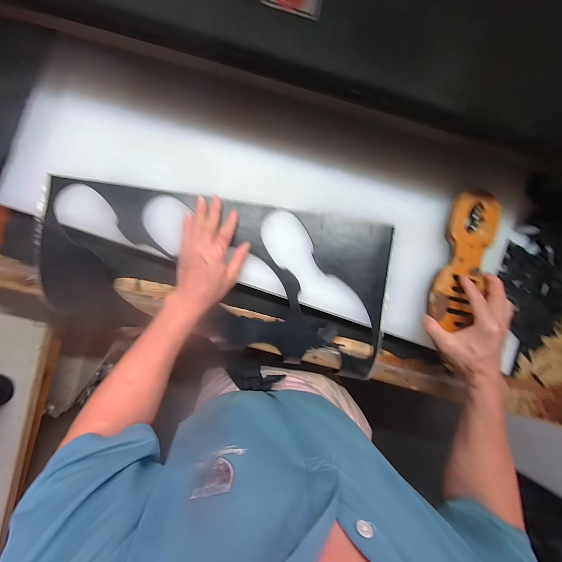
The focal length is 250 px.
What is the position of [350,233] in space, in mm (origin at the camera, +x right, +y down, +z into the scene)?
(122, -83, 430)

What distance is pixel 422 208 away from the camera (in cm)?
42.8

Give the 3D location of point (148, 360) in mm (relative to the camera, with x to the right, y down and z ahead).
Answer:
(-180, 108, 334)

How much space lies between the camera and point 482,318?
1.190 ft

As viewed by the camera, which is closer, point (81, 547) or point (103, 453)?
point (81, 547)

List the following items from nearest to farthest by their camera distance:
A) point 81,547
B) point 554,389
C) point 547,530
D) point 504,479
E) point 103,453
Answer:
point 81,547
point 103,453
point 504,479
point 554,389
point 547,530

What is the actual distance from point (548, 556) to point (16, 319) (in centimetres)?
195.5

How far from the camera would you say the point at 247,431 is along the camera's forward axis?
0.943 ft

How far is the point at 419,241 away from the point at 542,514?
53.41 inches

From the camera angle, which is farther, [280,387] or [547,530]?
[547,530]

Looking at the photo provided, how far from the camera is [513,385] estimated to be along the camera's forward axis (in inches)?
19.67

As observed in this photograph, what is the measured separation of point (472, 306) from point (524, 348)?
0.241 meters

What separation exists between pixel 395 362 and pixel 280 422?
0.296 m

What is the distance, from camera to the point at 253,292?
1.564 ft

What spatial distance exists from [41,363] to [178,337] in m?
0.546

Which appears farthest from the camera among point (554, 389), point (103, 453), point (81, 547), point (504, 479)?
point (554, 389)

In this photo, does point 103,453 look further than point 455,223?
No

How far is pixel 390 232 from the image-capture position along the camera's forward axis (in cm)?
43.7

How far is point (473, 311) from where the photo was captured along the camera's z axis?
38.2cm

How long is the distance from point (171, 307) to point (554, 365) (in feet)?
2.422

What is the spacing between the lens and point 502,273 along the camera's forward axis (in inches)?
17.85

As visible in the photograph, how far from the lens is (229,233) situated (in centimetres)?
39.2

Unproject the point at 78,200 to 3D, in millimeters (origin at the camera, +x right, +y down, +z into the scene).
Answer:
(-322, -128, 392)
